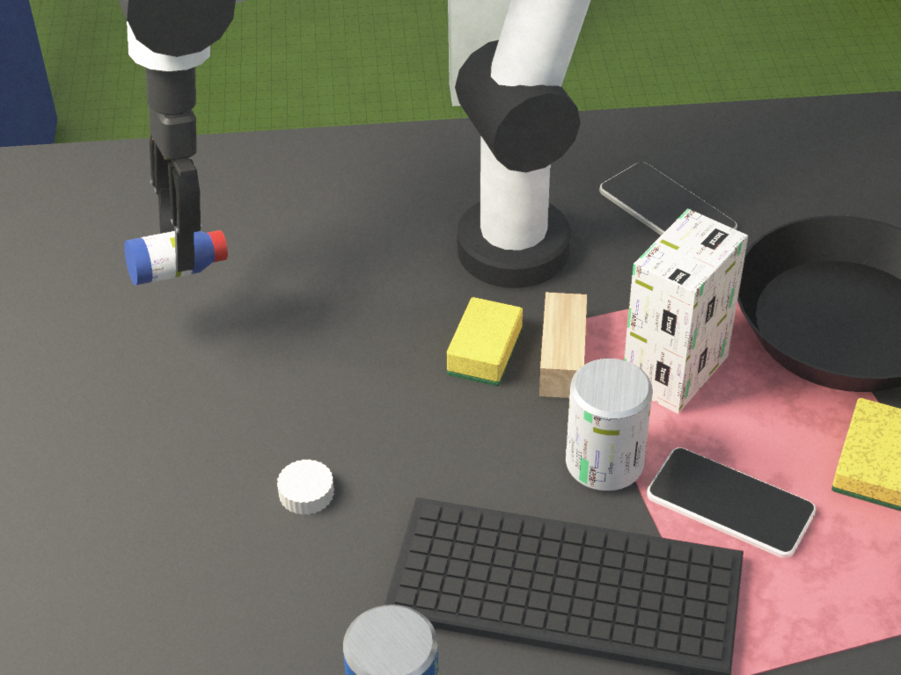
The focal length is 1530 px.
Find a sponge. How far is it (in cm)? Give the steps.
Location: (484, 341)
Edges: (456, 330), (512, 352)
Size in pixels = sqrt((512 - 456)^2 + (352 - 330)^2) = 60 px
True size: about 6.0 cm
Distance from the camera = focal length * true size / size in pixels = 1530 * 6.0 / 60 = 153.0 cm
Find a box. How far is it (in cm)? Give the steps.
Location: (684, 306)
Edges: (664, 406), (697, 213)
Size in pixels = sqrt((697 - 664)^2 + (406 - 213)^2) = 196 px
True size: about 19.3 cm
Distance from the camera = focal length * true size / size in pixels = 1530 * 19.3 / 196 = 150.7 cm
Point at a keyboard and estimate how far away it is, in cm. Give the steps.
Location: (570, 586)
Edges: (397, 559), (737, 615)
Size in pixels = sqrt((737 - 397)^2 + (615 - 559)^2) = 345 px
True size: about 30.0 cm
Distance from the camera = focal length * true size / size in pixels = 1530 * 30.0 / 345 = 133.0 cm
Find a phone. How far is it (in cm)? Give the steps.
Location: (732, 502)
Edges: (659, 470), (804, 533)
Size in pixels = sqrt((804 - 659)^2 + (533 - 470)^2) = 158 px
True size: about 14.4 cm
Distance from the camera = focal length * true size / size in pixels = 1530 * 14.4 / 158 = 139.4 cm
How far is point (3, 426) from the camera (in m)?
1.501
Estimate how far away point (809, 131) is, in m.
1.816
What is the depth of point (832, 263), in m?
1.643
